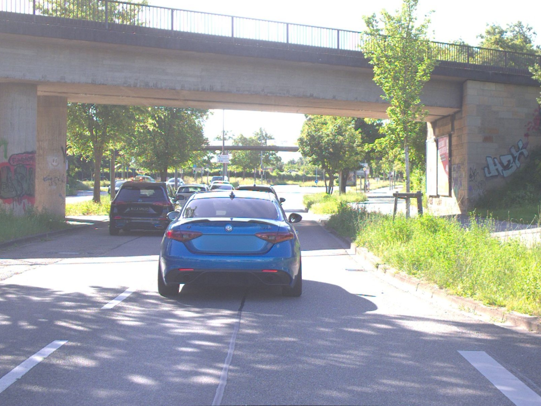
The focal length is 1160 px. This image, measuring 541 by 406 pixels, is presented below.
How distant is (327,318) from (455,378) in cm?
401

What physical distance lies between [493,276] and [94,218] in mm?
27269

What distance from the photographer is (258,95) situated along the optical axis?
4141cm

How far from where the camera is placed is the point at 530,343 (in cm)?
1135

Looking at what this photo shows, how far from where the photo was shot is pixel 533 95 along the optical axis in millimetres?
49534

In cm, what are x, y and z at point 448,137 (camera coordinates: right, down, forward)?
(848, -308, 5521)

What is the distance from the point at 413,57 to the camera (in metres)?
27.1

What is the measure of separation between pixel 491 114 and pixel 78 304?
3578cm

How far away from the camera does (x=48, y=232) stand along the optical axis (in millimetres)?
29016

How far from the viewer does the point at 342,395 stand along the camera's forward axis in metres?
8.37

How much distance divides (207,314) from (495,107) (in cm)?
3625

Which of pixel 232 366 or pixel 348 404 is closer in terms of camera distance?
pixel 348 404

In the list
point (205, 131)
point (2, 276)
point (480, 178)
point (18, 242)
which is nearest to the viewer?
point (2, 276)

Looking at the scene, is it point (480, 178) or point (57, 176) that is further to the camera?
point (480, 178)

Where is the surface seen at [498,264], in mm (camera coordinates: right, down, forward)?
(3034, 817, 15388)

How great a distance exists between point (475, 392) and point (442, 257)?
941cm

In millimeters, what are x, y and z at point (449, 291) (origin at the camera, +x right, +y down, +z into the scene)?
(2458, 1210, 15885)

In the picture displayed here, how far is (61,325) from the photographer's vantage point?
12.1 metres

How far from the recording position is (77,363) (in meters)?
9.61

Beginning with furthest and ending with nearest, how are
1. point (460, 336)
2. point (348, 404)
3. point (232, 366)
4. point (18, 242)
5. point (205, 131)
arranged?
1. point (205, 131)
2. point (18, 242)
3. point (460, 336)
4. point (232, 366)
5. point (348, 404)

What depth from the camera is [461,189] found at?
2023 inches

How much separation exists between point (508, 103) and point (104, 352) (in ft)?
131

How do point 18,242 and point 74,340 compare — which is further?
point 18,242
